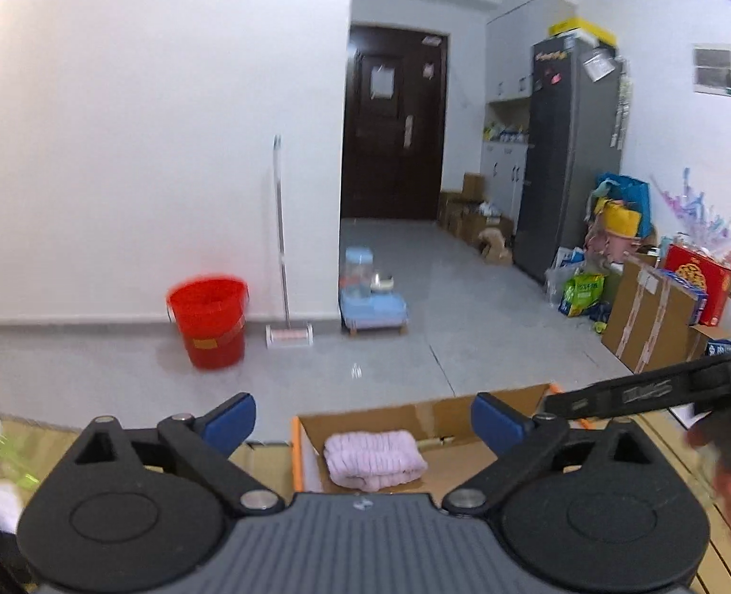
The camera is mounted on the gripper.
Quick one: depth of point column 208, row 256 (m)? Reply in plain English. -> 1.35 meters from the camera.
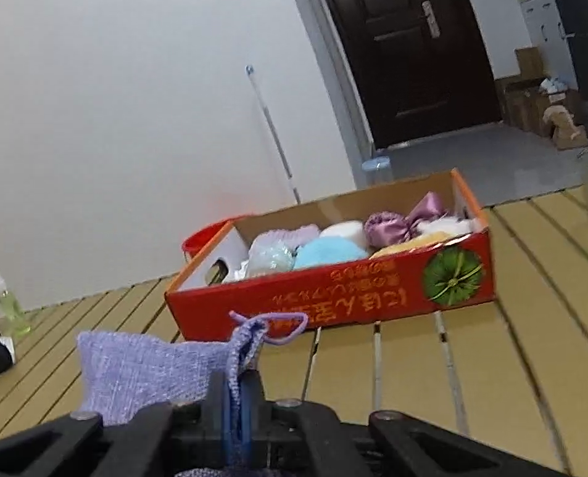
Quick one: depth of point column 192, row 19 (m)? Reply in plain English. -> 1.57 meters from the camera.
